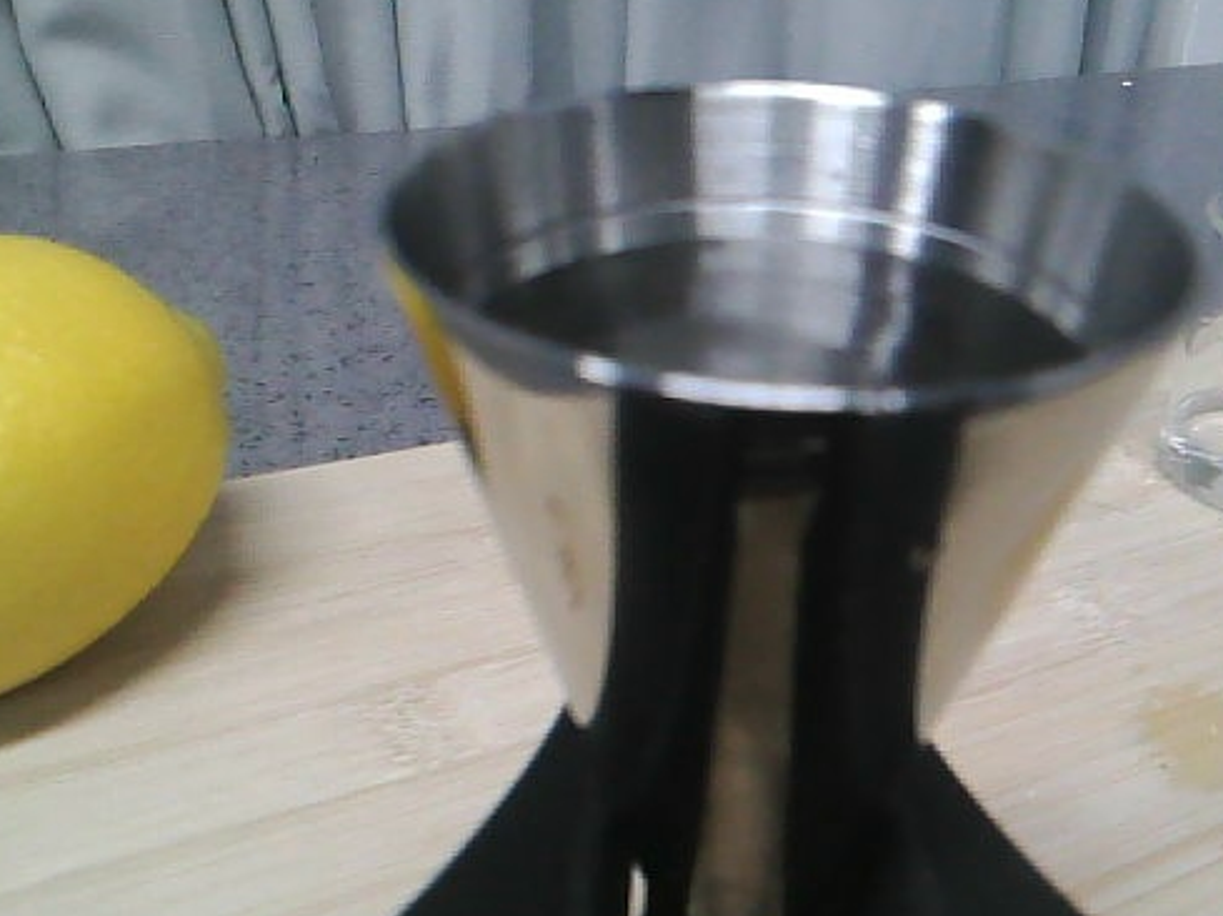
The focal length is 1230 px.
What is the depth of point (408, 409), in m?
0.330
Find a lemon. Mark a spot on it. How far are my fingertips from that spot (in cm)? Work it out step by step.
Where the fingertips would meet: at (735, 763), depth ≈ 11.6 cm
Lemon: at (78, 389), depth ≈ 18.0 cm
Ahead = object depth - fingertip depth = 18.0 - 11.6 = 6.4 cm
Right of the fingertips ≈ -9.5 cm
Down from the fingertips ≈ -3.6 cm
Total distance = √(ahead² + right² + down²) = √(6.4² + (-9.5)² + (-3.6)²) = 12.0 cm
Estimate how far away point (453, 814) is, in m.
0.181
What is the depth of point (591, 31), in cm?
60.9
